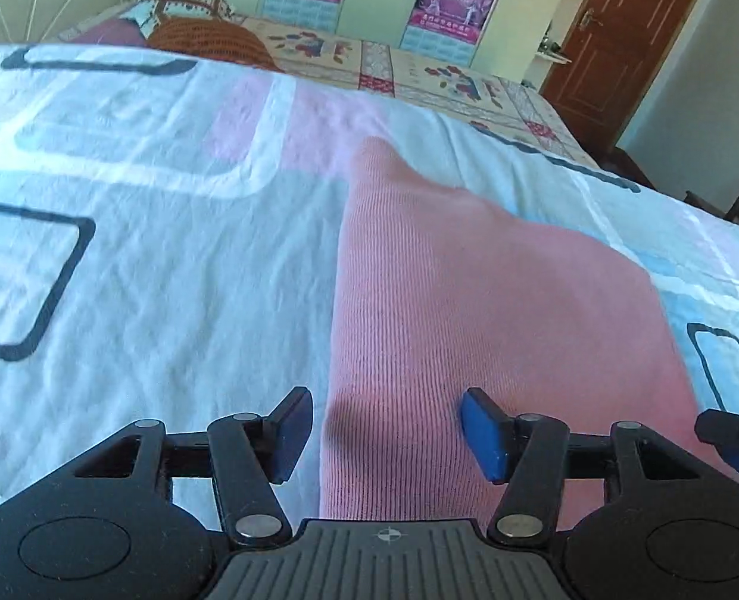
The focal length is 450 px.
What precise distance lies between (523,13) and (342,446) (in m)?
2.501

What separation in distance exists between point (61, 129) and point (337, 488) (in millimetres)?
359

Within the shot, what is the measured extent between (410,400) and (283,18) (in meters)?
2.291

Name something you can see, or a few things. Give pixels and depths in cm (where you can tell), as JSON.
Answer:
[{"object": "patterned pillow", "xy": [181, 0], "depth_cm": 114.1}, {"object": "brown door", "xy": [634, 9], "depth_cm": 216.1}, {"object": "bedsheet", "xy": [121, 259], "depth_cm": 23.1}, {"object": "pink ribbed knit garment", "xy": [484, 308]}]

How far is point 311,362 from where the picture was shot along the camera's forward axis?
0.736 ft

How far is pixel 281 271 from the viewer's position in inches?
10.19

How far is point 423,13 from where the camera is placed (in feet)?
6.266

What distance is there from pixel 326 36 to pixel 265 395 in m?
1.737

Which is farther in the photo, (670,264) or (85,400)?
(670,264)

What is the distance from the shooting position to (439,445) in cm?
14.2

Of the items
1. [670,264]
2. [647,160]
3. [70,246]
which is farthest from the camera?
[647,160]

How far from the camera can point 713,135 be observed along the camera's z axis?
212.5 centimetres

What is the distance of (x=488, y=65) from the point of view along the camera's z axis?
2.136m

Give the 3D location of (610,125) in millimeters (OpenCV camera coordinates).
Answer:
(1854, -1348, 2894)

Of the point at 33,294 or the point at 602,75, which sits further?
the point at 602,75

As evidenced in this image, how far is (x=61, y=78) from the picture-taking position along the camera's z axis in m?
0.339

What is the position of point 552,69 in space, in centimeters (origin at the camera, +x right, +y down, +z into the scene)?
(122.9, -156.2, 254.7)

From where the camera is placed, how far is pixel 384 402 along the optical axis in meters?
0.151
